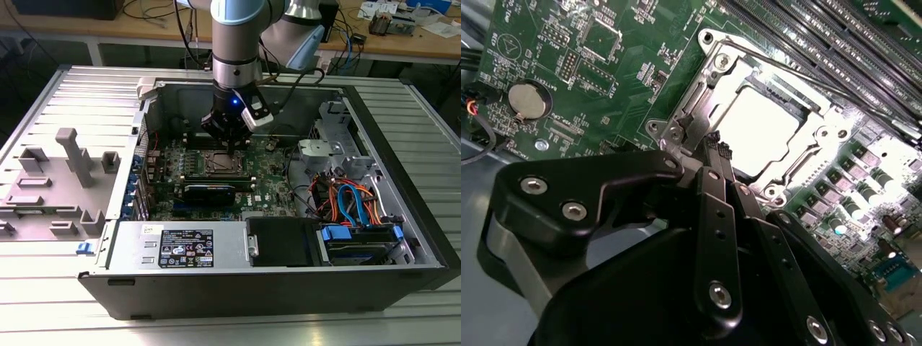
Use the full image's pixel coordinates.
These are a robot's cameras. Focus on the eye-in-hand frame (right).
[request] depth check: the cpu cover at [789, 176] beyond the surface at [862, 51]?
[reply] Yes
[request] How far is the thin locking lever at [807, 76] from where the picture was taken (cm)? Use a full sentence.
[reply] From the lens, the thin locking lever at [807, 76] is about 14.9 centimetres away.
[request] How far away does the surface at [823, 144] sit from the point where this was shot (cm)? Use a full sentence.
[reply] The camera is separated from the surface at [823, 144] by 16.2 centimetres.
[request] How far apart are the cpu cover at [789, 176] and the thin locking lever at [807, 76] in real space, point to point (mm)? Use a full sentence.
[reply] A straight line from the cpu cover at [789, 176] to the thin locking lever at [807, 76] would be 59 millimetres long.
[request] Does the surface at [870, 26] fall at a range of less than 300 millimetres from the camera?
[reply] Yes
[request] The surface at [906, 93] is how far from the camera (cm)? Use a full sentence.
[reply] The distance from the camera to the surface at [906, 93] is 15.1 centimetres.
